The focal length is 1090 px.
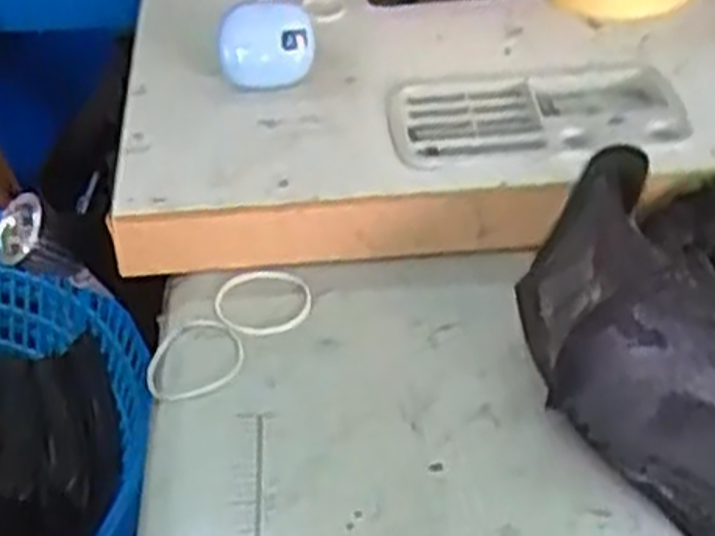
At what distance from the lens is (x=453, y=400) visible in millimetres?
485

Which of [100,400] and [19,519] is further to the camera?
[100,400]

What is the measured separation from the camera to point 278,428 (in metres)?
0.472

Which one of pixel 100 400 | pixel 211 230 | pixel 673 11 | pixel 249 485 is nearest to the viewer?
pixel 249 485

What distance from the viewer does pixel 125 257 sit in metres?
0.539

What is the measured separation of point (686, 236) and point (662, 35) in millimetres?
182

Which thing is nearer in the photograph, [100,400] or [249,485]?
[249,485]

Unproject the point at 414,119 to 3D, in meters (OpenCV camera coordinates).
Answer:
(0.028, -0.076, 0.594)

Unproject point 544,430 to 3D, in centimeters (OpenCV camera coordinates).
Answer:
(7.9, 7.0, 47.4)

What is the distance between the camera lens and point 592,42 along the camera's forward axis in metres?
0.658

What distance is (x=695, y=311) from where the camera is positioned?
0.439 meters

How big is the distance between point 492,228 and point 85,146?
28.3 centimetres

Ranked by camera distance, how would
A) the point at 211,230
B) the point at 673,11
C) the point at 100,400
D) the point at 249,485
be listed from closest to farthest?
1. the point at 249,485
2. the point at 211,230
3. the point at 673,11
4. the point at 100,400

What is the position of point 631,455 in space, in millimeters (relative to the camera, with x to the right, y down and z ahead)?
(107, 75, 441)

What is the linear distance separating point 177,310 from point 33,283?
0.346 metres

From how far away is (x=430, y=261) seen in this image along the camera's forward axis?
561 millimetres

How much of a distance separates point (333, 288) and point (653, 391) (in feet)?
0.563

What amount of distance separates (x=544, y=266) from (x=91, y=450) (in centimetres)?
39.9

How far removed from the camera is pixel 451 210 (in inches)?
21.81

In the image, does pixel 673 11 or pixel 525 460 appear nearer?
pixel 525 460

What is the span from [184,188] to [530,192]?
170mm

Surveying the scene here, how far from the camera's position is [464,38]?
669 millimetres

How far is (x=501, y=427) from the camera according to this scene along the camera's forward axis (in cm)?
47.7
